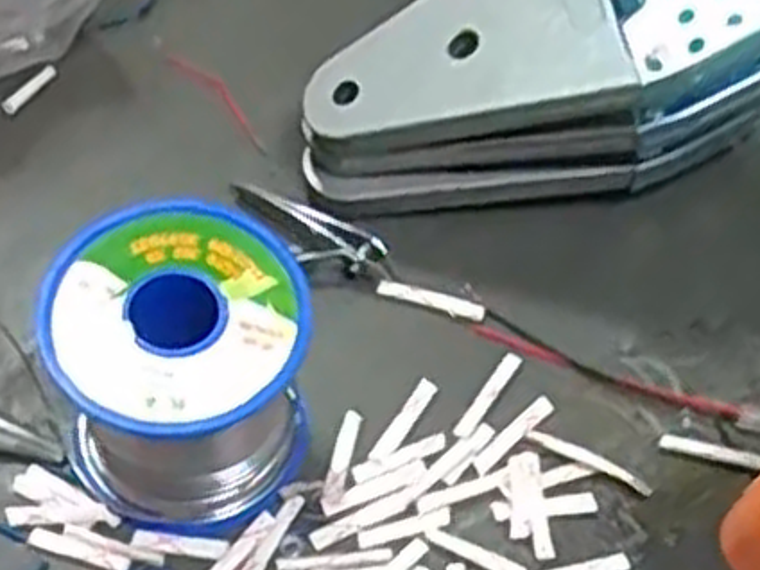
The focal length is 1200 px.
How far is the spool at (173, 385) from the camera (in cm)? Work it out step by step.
Endpoints: (177, 199), (179, 531)
Physical span ≈ 8.8 cm
Apparent span = √((179 - 177)² + (531 - 199)²) = 332 px
Depth = focal length × physical span / apparent span = 1200 × 8.8 / 332 = 31.8 cm
